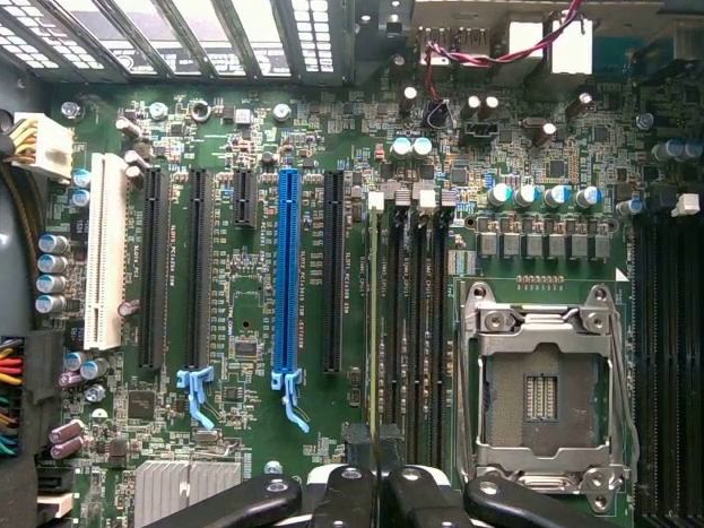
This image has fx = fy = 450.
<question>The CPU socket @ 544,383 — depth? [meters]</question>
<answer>I'd estimate 0.203 m.</answer>
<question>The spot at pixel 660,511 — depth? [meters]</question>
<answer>I'd estimate 0.199 m.</answer>
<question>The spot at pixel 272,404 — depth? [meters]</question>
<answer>I'd estimate 0.205 m.</answer>
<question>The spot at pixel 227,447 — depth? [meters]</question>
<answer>I'd estimate 0.203 m.</answer>
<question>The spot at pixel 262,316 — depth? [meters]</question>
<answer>I'd estimate 0.207 m.</answer>
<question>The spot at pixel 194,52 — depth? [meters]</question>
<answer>I'd estimate 0.186 m.</answer>
